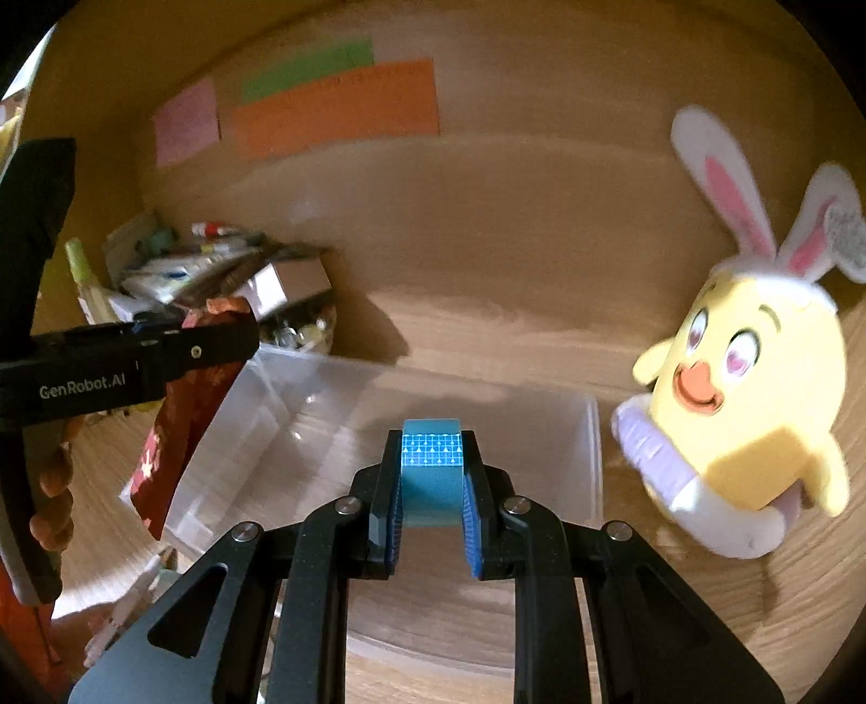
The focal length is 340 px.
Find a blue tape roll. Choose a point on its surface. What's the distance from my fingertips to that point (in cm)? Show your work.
Where the fingertips would meet: pixel (429, 452), depth ≈ 12.9 cm
Blue tape roll: pixel (431, 453), depth ≈ 9.7 cm
Ahead = object depth - fingertip depth = 9.7 - 12.9 = -3.2 cm
Right of the fingertips ≈ 0.0 cm
Down from the fingertips ≈ -0.9 cm
Straight-line distance = √(ahead² + right² + down²) = √((-3.2)² + 0.0² + (-0.9)²) = 3.3 cm
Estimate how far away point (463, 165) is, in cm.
21.6
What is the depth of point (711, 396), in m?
0.131
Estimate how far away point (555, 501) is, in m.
0.203
